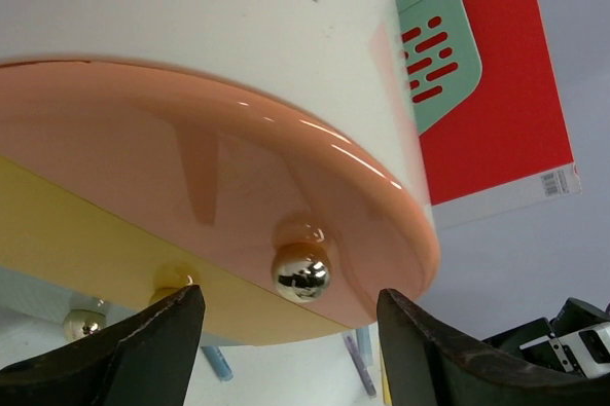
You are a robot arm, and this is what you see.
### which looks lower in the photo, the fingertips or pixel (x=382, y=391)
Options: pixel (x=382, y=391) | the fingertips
pixel (x=382, y=391)

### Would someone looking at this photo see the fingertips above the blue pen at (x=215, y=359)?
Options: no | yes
yes

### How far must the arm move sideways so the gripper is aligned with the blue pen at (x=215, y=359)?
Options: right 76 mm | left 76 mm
left 76 mm

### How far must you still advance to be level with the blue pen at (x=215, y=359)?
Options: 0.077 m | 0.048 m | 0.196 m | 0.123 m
0.077 m

